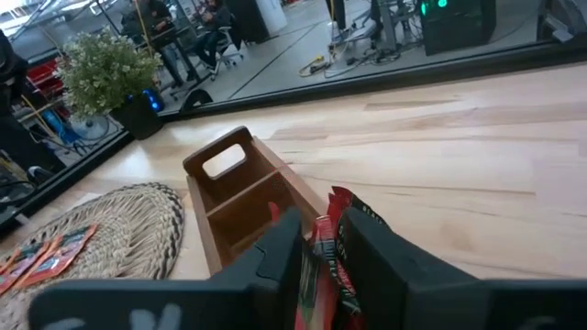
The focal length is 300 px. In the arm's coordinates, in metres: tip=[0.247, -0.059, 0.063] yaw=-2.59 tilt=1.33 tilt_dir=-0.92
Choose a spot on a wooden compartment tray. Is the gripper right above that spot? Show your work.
Wooden compartment tray: pixel (276, 188)
Where the gripper would land: (374, 329)
Offset right in the image ≈ -0.047 m
Offset up in the image ≈ 0.098 m
Image right, in the arm's axes = (cos(yaw), sin(yaw)) = (cos(-2.59), sin(-2.59)) = (-0.852, -0.524)
Image up, in the arm's axes = (-sin(yaw), cos(yaw)) = (0.524, -0.852)
Move = offset right * image right + offset up * image up = -0.047 * (-0.852, -0.524) + 0.098 * (0.524, -0.852) = (0.091, -0.059) m
New position = tip + move = (0.247, -0.059) + (0.091, -0.059) = (0.338, -0.118) m
Distance to move = sqrt(0.091^2 + (-0.059)^2) = 0.108 m
Lined up (within 0.02 m)? 0.108 >= 0.02, so no
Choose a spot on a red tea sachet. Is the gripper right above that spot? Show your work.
Red tea sachet: pixel (68, 244)
Where the gripper would land: (374, 329)
Offset right in the image ≈ -0.336 m
Offset up in the image ≈ 0.155 m
Image right, in the arm's axes = (cos(yaw), sin(yaw)) = (cos(-2.59), sin(-2.59)) = (-0.852, -0.524)
Image up, in the arm's axes = (-sin(yaw), cos(yaw)) = (0.524, -0.852)
Move = offset right * image right + offset up * image up = -0.336 * (-0.852, -0.524) + 0.155 * (0.524, -0.852) = (0.367, 0.044) m
New position = tip + move = (0.247, -0.059) + (0.367, 0.044) = (0.614, -0.015) m
Distance to move = sqrt(0.367^2 + 0.044^2) = 0.370 m
Lined up (within 0.02 m)? 0.370 >= 0.02, so no
